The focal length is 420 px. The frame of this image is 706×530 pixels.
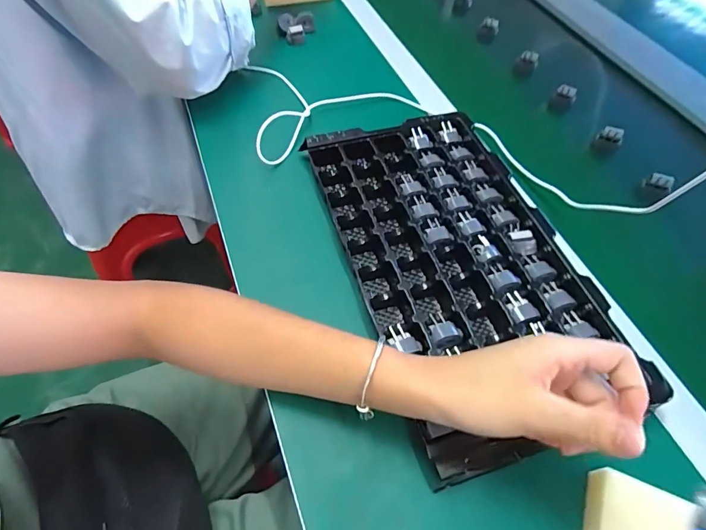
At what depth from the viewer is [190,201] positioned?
694 millimetres

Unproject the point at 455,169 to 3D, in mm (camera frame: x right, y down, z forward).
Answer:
(110, -104, 467)

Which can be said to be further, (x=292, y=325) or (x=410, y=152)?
(x=410, y=152)

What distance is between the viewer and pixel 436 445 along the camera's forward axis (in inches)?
12.12

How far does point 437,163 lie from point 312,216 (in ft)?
1.114

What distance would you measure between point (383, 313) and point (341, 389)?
3.97 inches

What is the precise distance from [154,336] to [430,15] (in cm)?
163.2

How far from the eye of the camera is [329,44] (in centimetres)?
64.4

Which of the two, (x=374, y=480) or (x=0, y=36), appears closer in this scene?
(x=374, y=480)

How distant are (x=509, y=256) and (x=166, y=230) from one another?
2.209ft

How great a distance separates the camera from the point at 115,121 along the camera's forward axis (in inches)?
23.37

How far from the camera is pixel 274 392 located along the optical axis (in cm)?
34.0

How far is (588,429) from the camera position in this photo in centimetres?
23.2

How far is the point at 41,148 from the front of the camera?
0.596 metres

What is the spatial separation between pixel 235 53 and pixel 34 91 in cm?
28.9

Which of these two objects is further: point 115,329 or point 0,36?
point 0,36

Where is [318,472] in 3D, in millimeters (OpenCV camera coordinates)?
(-26, 158, 318)

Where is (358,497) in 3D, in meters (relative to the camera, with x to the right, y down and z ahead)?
(0.004, 0.172, 0.311)

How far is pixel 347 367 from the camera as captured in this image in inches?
12.08

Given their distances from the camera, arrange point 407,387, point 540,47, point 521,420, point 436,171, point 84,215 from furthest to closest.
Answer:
1. point 540,47
2. point 84,215
3. point 436,171
4. point 407,387
5. point 521,420

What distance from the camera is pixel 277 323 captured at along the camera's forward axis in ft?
1.024

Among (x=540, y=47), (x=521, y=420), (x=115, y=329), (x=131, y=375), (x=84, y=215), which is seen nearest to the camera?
(x=521, y=420)

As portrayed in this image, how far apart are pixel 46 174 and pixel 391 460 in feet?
2.120
